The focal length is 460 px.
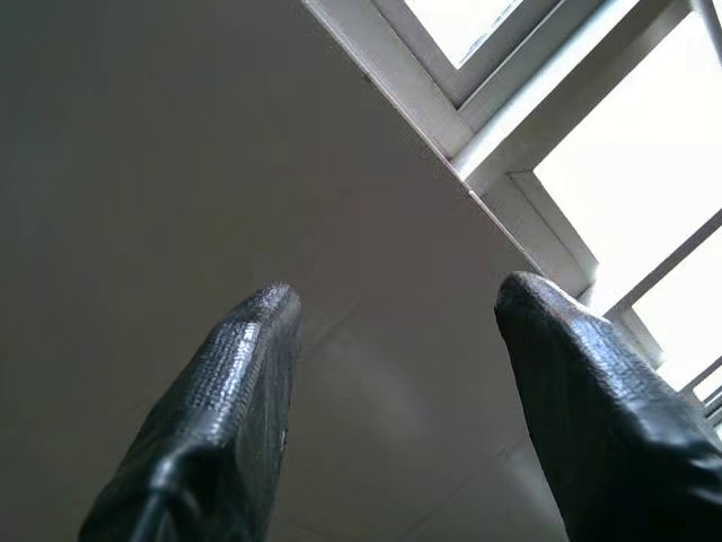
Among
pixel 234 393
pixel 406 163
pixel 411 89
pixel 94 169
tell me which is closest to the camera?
pixel 234 393

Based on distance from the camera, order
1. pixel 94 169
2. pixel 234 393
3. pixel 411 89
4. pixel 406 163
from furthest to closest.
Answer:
pixel 411 89
pixel 406 163
pixel 94 169
pixel 234 393

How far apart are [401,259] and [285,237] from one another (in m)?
0.063

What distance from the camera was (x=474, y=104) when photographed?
31.5cm

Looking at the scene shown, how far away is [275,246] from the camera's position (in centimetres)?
22.1

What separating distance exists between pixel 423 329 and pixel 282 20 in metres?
0.175

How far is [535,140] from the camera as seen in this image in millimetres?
342

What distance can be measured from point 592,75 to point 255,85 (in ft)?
0.880

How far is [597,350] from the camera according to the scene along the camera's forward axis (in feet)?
0.218

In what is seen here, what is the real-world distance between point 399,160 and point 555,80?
0.159 meters

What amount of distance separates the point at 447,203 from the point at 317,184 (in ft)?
0.230

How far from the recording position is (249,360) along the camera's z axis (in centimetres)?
6.8

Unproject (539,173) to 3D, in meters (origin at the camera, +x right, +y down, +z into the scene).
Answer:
(0.147, -0.076, 0.373)

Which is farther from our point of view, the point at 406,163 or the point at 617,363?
the point at 406,163

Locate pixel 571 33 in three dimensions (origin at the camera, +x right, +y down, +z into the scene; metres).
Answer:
(0.144, -0.159, 0.309)

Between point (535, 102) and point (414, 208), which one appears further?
point (535, 102)

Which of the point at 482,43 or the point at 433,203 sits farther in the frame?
the point at 482,43

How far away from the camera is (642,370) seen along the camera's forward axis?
2.47 inches

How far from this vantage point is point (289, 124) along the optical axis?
199 mm

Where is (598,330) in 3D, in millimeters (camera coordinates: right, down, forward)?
(37, 10, 70)

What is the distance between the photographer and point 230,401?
0.202 feet

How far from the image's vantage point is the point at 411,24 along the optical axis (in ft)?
0.943

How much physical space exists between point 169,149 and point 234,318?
13.8 cm
